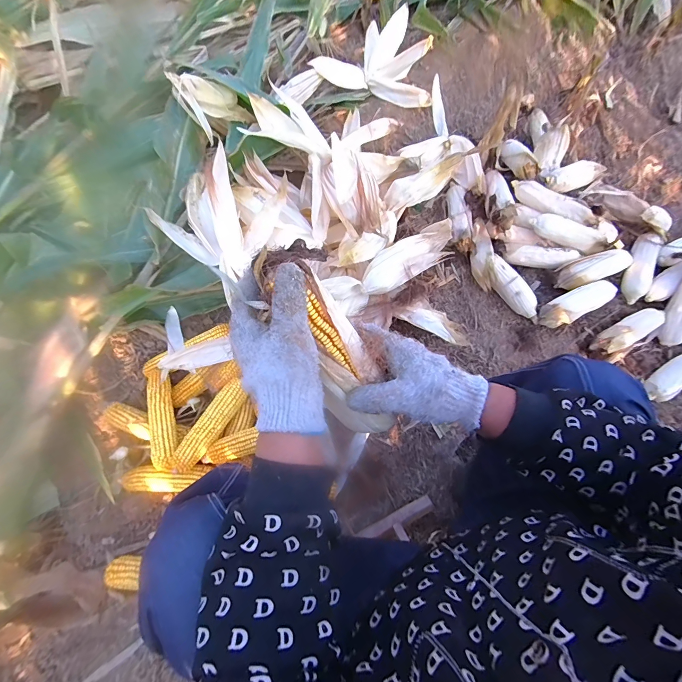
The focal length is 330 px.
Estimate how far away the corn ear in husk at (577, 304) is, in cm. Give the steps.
Endpoints: (537, 323), (614, 285)
Real size ≈ 23.1 cm
Apparent size = √((614 − 537)² + (323 − 285)²) = 86 px
Depth = focal length × real size / apparent size = 330 × 23.1 / 86 = 88.6 cm
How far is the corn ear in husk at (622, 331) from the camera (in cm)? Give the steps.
Endpoints: (597, 350), (662, 310)
Real size ≈ 19.9 cm
Apparent size = √((662 − 597)² + (350 − 310)²) = 76 px
Depth = focal length × real size / apparent size = 330 × 19.9 / 76 = 86.4 cm
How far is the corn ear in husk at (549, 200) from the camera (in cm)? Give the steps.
Endpoints: (512, 185), (596, 222)
Real size ≈ 25.6 cm
Apparent size = √((596 − 512)² + (222 − 185)²) = 92 px
Depth = focal length × real size / apparent size = 330 × 25.6 / 92 = 91.8 cm
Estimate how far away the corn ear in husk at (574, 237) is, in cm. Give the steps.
Endpoints: (534, 219), (607, 246)
Real size ≈ 21.7 cm
Apparent size = √((607 − 534)² + (246 − 219)²) = 78 px
Depth = focal length × real size / apparent size = 330 × 21.7 / 78 = 91.8 cm
